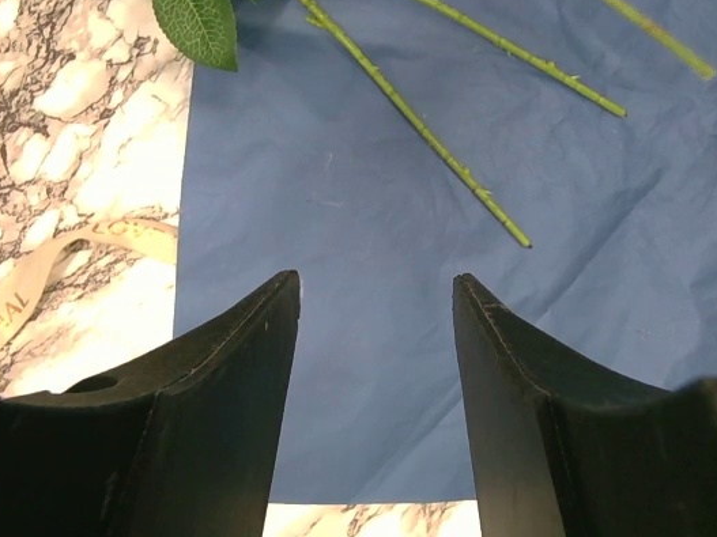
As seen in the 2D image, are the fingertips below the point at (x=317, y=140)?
yes
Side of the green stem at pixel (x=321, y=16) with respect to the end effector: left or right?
left
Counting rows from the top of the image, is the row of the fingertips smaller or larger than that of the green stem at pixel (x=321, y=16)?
larger
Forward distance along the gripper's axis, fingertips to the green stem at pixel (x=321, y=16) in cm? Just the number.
19
